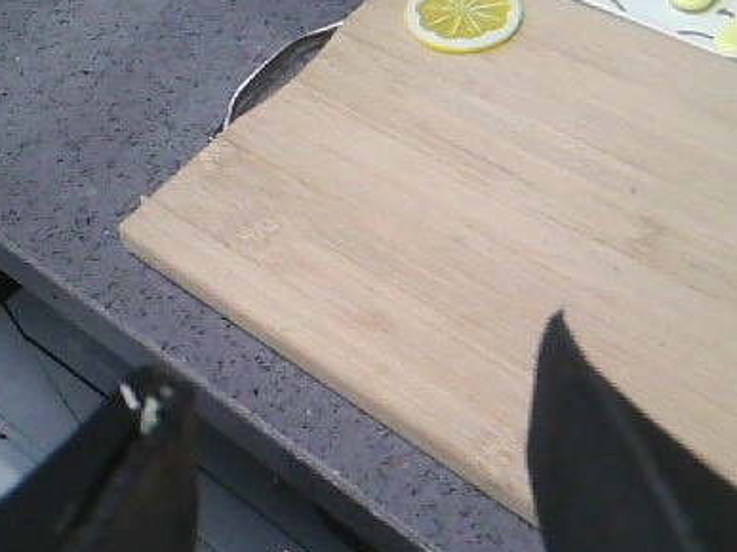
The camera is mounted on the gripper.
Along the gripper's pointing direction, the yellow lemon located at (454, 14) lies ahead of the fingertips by 14.6 inches.
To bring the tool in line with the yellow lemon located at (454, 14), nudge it right.
